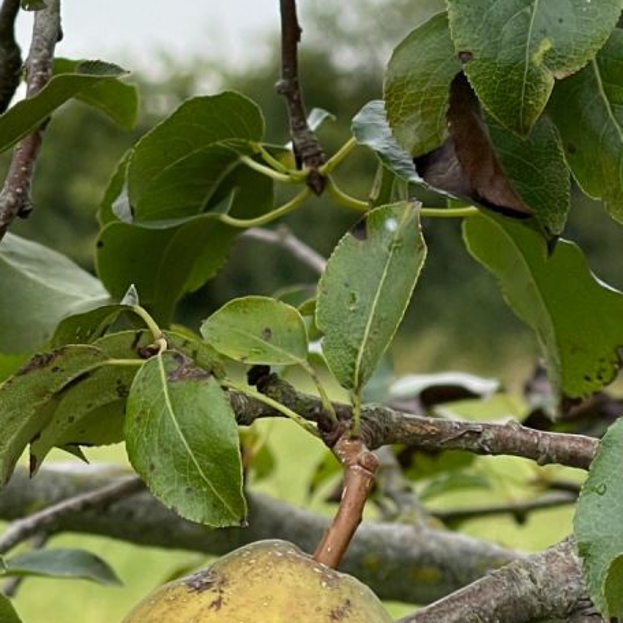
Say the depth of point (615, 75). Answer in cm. roughly 61.4 centimeters
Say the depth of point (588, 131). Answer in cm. roughly 62.2 centimeters
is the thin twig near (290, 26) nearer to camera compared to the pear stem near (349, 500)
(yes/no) no
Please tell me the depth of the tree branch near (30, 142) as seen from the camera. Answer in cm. roughly 65.3 centimeters
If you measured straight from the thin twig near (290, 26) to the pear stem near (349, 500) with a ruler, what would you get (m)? roughly 0.187 meters
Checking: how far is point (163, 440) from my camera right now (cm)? roughly 55.2 centimeters
